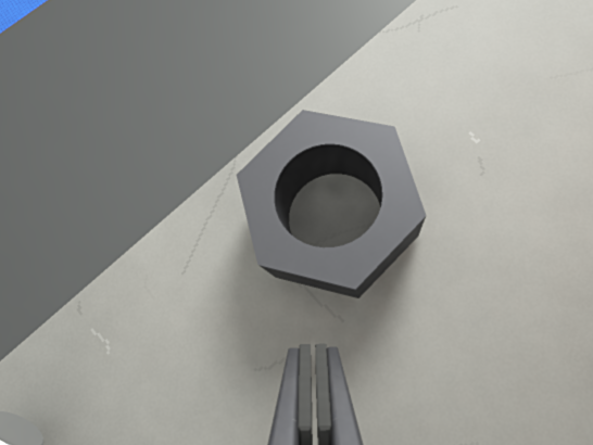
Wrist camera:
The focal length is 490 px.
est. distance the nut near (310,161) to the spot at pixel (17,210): 91 millimetres.
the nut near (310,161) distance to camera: 122 millimetres.
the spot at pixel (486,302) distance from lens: 119 millimetres.
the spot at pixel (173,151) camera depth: 145 millimetres.
